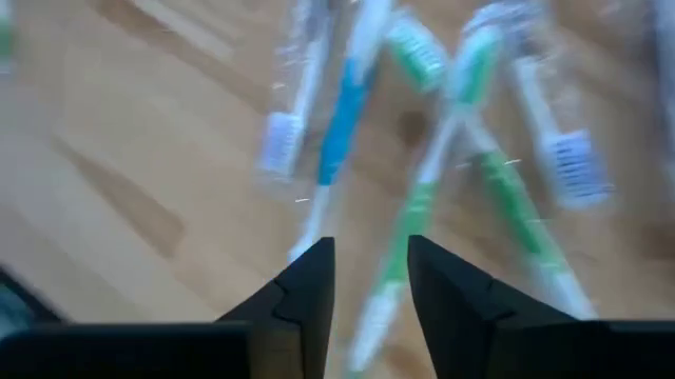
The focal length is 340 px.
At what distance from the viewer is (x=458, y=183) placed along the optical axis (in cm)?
15.4

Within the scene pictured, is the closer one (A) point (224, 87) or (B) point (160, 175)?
(A) point (224, 87)

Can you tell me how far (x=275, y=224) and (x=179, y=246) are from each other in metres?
0.07

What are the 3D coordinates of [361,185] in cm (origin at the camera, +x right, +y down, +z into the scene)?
(0.8, -0.2, 16.7)

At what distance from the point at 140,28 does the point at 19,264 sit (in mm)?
204

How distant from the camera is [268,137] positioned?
17.0 cm

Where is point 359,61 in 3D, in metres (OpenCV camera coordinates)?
(0.007, -0.057, 0.152)

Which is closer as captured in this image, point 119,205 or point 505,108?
point 505,108

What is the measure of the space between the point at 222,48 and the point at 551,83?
0.503ft

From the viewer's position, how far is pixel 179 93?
187mm

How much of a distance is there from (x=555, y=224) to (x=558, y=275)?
0.88 inches

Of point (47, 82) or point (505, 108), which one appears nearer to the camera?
point (505, 108)

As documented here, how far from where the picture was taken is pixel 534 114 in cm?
13.6

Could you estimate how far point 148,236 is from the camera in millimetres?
212

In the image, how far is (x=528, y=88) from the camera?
0.443 feet

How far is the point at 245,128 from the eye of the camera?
17.9cm

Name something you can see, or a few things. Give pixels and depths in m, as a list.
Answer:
- green-handled toothbrush (423, 215): 0.158 m

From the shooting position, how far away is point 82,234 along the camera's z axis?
0.23 metres
